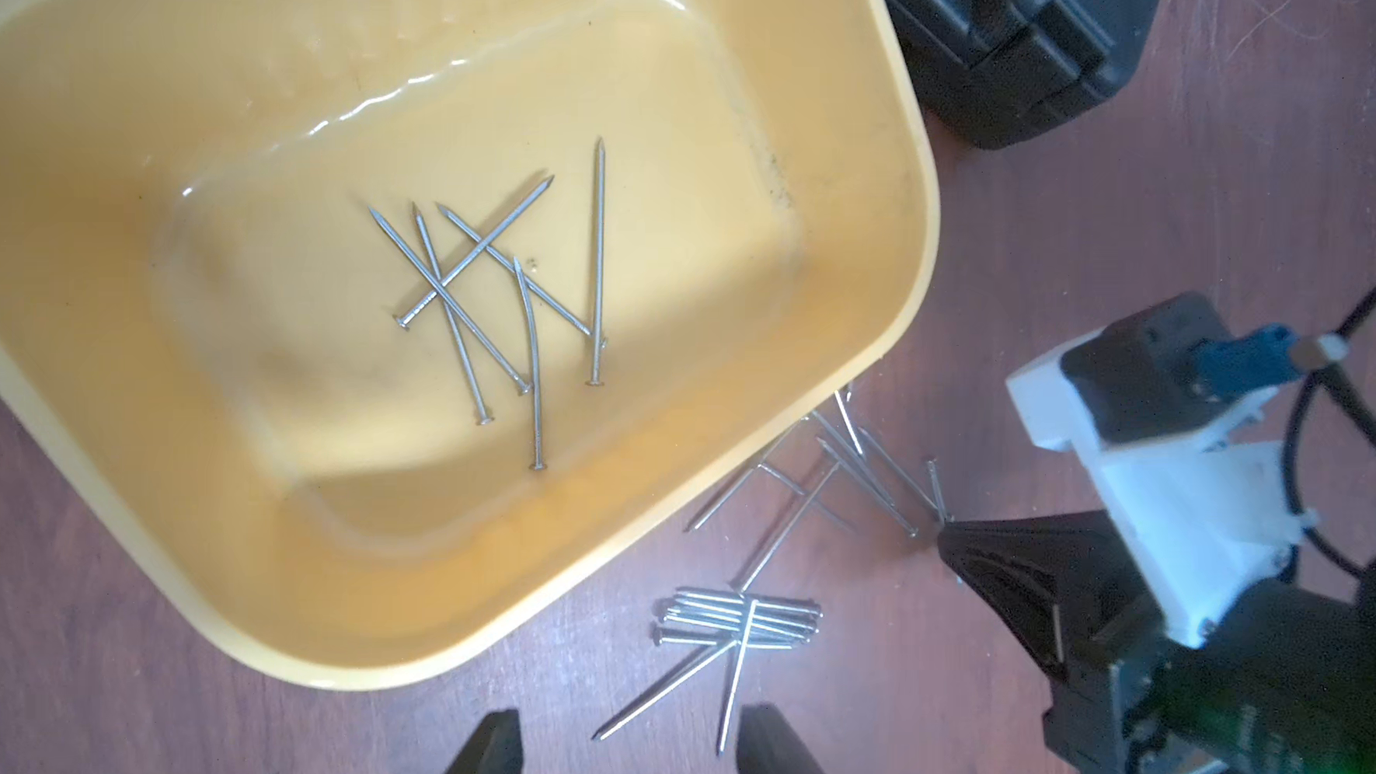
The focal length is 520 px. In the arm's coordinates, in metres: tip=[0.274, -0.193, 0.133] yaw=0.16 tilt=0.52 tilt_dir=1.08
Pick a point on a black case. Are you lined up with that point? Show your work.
Black case: at (1029, 45)
Spot straight below the gripper: (534, 548)
Offset right in the image: about 0.177 m
Offset up in the image: about 0.179 m
Image right, in the arm's axes = (cos(yaw), sin(yaw)) = (cos(0.16), sin(0.16)) = (0.987, 0.159)
Image up, in the arm's axes = (-sin(yaw), cos(yaw)) = (-0.159, 0.987)
Move = offset right * image right + offset up * image up = 0.177 * (0.987, 0.159) + 0.179 * (-0.159, 0.987) = (0.146, 0.205) m
Target = tip + move = (0.274, -0.193) + (0.146, 0.205) = (0.420, 0.012) m
Length of the move = sqrt(0.146^2 + 0.205^2) = 0.252 m
Lined up (within 0.02 m)? 0.252 >= 0.02, so no
